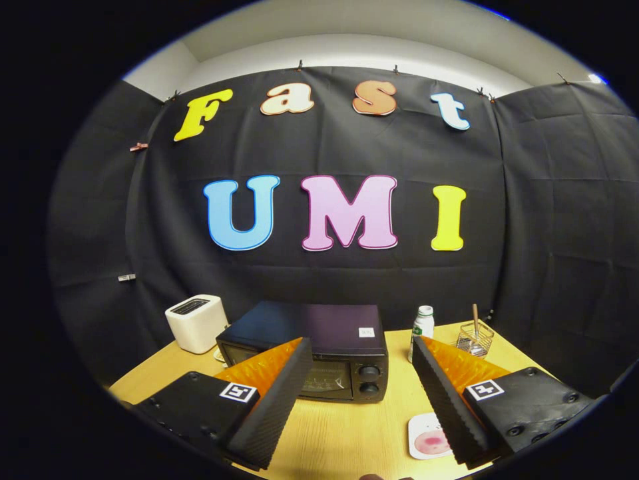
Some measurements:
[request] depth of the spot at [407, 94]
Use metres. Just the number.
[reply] 0.769
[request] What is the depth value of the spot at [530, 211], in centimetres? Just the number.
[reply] 64.0
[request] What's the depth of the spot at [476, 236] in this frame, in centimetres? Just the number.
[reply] 79.7
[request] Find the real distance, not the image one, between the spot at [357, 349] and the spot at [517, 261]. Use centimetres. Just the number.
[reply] 95.5
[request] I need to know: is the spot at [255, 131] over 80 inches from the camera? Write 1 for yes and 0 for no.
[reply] 0
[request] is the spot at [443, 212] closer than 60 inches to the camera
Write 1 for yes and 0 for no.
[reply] 1
